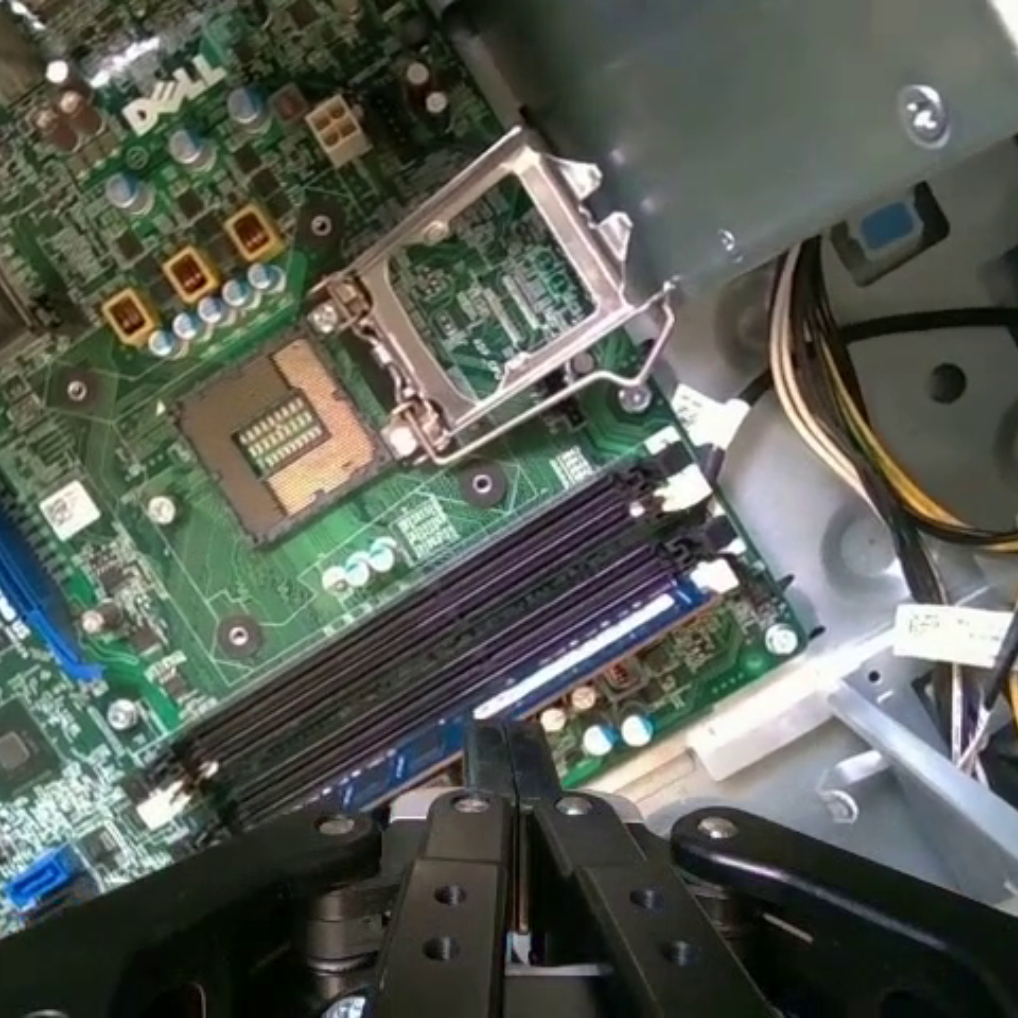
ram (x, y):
x=582, y=656
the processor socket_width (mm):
40
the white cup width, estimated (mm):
Not in this picture.
